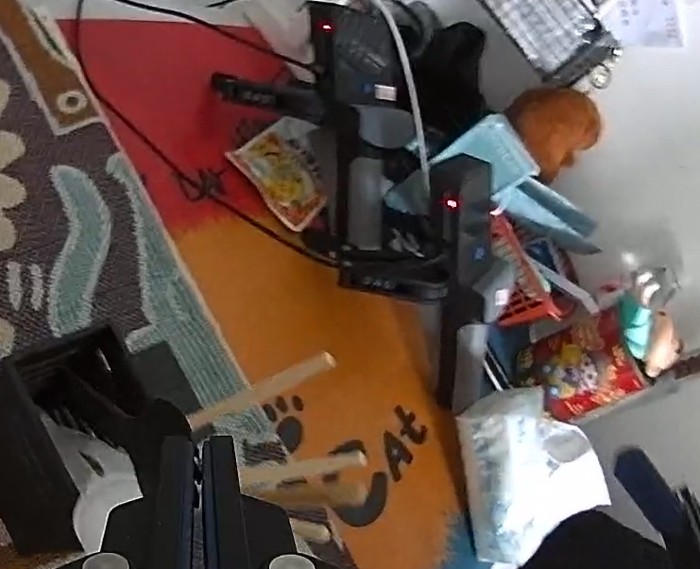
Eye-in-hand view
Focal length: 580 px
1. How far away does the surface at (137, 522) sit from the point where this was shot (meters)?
0.089 meters.
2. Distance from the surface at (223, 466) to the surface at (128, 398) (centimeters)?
10.4 centimeters.
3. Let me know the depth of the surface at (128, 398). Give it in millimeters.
196 millimeters.
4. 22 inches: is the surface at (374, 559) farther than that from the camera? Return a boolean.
False
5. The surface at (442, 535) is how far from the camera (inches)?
18.3 inches.
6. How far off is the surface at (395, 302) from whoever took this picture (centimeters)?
54.8 centimeters.
